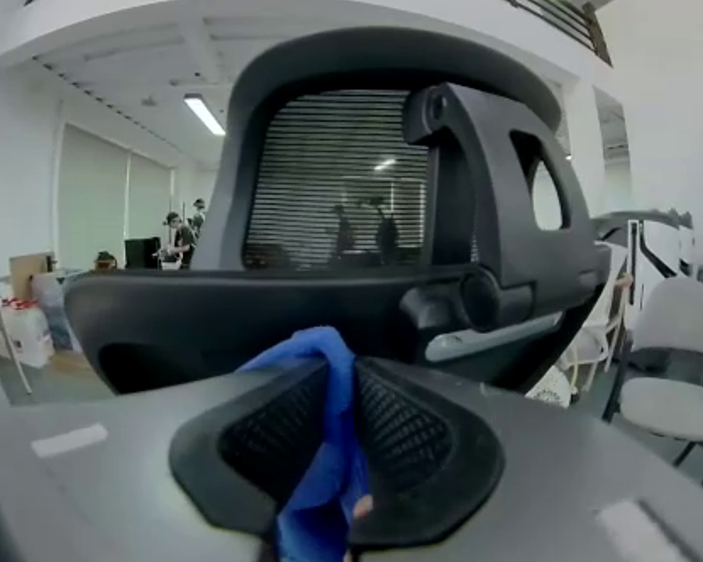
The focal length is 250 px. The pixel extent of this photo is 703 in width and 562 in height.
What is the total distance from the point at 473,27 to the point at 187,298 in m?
2.234

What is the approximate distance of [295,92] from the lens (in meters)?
0.124

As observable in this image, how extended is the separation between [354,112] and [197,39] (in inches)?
92.78

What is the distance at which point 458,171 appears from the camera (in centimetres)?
14.1

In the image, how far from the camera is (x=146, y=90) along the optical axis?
200.7 cm

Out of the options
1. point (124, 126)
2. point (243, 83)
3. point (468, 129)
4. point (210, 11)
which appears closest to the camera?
point (468, 129)

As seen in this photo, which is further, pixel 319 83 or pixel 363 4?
pixel 363 4

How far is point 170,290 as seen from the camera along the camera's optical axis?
0.340ft

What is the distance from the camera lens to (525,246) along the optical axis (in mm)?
90

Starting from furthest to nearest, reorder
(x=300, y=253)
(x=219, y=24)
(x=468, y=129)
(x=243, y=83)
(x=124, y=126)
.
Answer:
1. (x=124, y=126)
2. (x=219, y=24)
3. (x=300, y=253)
4. (x=243, y=83)
5. (x=468, y=129)

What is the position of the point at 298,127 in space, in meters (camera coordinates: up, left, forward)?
(0.098, 0.034, 0.143)

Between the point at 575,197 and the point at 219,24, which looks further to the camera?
the point at 219,24

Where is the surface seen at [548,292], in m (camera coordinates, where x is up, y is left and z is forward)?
(-0.007, -0.082, 0.093)

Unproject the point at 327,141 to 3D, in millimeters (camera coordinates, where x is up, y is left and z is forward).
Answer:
(91, 15, 150)

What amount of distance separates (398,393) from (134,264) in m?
4.688

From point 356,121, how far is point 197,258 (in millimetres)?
152

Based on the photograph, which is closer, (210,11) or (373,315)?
(373,315)

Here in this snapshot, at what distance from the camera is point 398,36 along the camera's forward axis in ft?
0.314

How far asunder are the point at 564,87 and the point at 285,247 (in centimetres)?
311.8

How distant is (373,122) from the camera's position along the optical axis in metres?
0.143

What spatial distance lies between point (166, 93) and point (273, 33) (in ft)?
5.995

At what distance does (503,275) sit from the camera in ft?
0.294

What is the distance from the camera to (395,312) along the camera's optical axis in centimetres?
12.0
